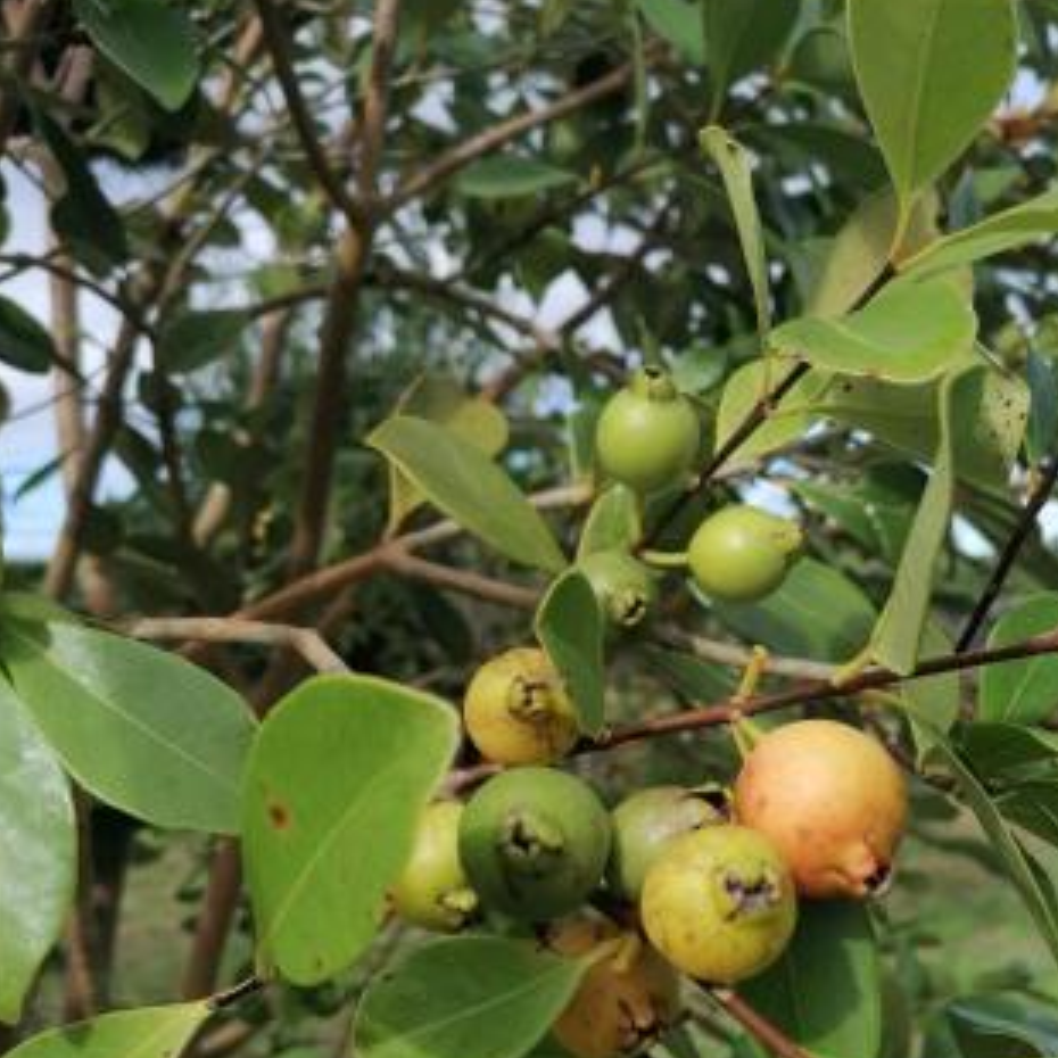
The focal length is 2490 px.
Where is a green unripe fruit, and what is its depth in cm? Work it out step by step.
Location: (718, 906)
Edge pixels: (677, 837), (762, 970)
Size in pixels = sqrt((762 - 677)**2 + (970 - 837)**2) = 158 px
Actual size ~ 2.7 cm
Distance = focal length * actual size / size in pixels = 2490 * 2.7 / 158 = 42.6 cm
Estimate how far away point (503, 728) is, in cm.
46.0
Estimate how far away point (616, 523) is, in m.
0.529
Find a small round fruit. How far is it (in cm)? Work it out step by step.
Location: (827, 807)
Edge pixels: (776, 732), (882, 889)
Size in pixels = sqrt((882 - 776)**2 + (889 - 732)**2) = 189 px
Actual size ~ 3.4 cm
Distance = focal length * actual size / size in pixels = 2490 * 3.4 / 189 = 44.8 cm
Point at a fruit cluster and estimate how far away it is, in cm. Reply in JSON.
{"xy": [660, 834], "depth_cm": 45.2}
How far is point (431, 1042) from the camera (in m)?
0.430
